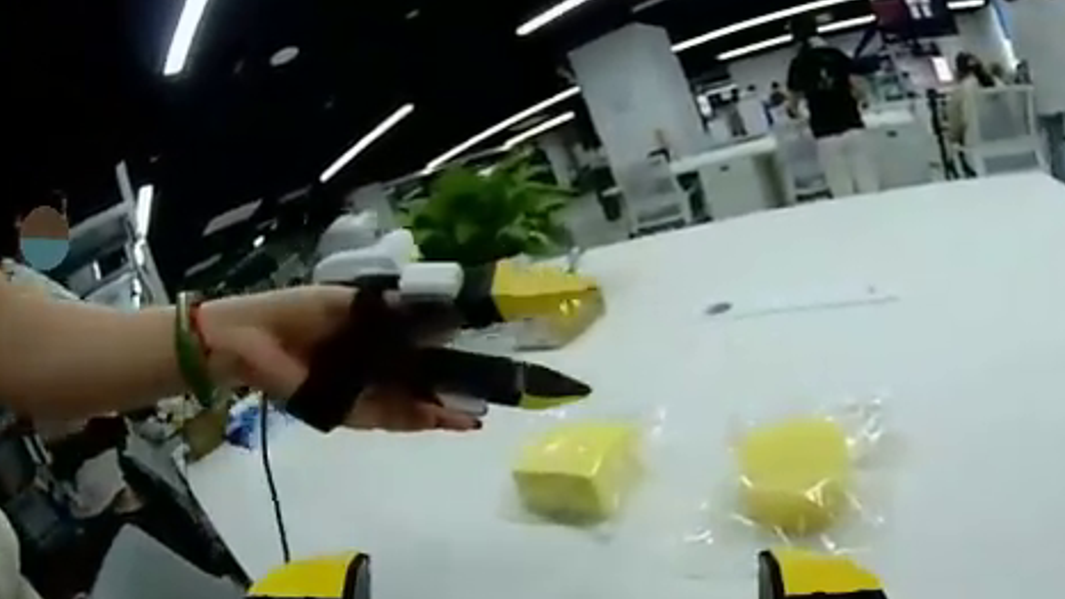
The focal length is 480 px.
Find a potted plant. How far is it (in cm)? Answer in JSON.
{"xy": [492, 216], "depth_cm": 85.2}
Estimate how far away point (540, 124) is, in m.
5.130
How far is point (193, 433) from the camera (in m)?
1.029
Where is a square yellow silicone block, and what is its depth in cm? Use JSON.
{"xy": [577, 469], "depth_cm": 35.6}
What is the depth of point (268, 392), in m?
0.242
